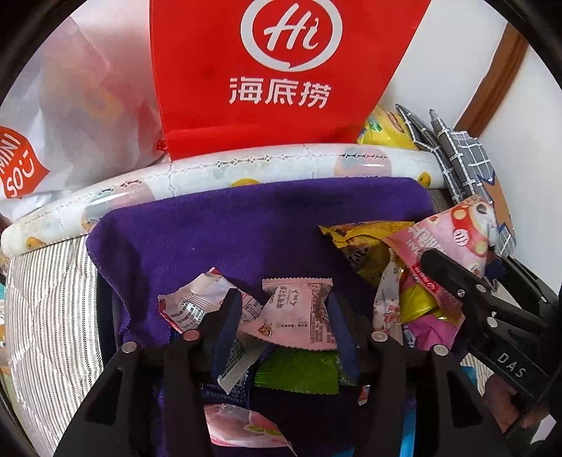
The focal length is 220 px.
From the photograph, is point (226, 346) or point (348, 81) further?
point (348, 81)

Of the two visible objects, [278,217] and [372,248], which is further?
[278,217]

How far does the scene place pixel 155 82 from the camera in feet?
0.390

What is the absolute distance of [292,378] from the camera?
0.330ft

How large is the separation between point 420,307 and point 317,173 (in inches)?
5.67

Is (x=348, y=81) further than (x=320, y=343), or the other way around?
(x=348, y=81)

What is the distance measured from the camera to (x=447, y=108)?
352mm

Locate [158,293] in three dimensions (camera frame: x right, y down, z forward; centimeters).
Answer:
(-9.8, 4.1, 14.2)

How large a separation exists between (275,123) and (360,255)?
14.9cm

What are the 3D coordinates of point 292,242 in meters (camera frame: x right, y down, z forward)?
(0.006, 0.002, 0.186)

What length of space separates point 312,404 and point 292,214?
0.528 ft

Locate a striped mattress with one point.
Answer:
(53, 299)

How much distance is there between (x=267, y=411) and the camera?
0.117 metres

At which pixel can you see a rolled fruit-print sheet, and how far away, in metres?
[218,172], 0.163 metres

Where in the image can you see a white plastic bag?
(70, 116)

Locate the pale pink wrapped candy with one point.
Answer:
[299, 316]

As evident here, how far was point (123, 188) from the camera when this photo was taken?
0.446ft

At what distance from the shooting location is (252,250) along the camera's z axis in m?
0.176

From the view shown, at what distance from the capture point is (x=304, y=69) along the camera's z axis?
0.480 ft

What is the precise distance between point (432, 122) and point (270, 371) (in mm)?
379

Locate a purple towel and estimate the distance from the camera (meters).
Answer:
(267, 218), 0.188 meters

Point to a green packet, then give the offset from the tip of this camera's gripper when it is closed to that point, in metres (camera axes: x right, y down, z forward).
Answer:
(299, 373), offset (0.008, 0.038, -0.029)

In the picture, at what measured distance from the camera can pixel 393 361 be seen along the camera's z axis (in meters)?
0.060
